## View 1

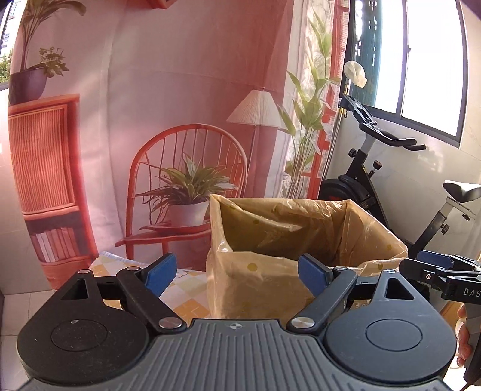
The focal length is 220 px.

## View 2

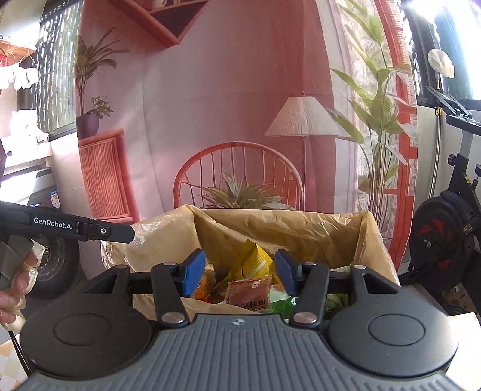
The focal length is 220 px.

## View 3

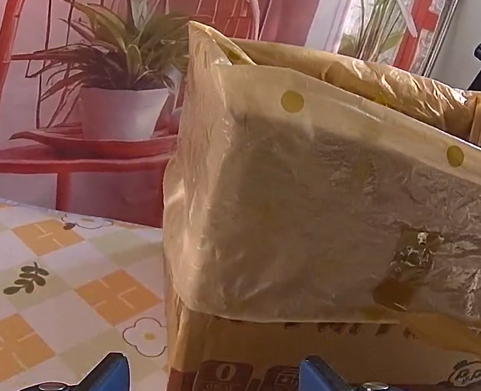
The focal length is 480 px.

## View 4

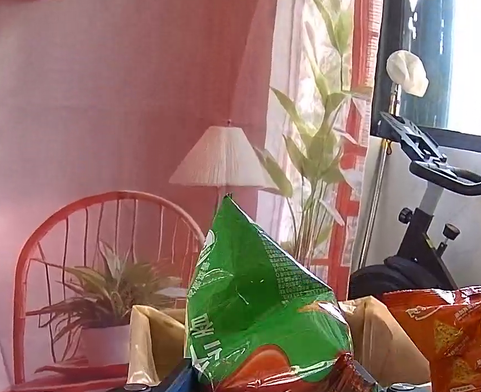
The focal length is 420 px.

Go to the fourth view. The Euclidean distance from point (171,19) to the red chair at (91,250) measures 0.434 m.
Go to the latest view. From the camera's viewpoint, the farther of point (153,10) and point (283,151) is point (283,151).
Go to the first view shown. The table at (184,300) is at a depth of 0.432 m.
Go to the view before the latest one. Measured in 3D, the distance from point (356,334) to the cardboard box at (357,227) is 0.085 m.
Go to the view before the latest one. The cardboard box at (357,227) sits 0.252 m from the camera.
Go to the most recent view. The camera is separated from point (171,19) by 0.709 m.
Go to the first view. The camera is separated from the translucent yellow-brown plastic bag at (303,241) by 0.458 m.
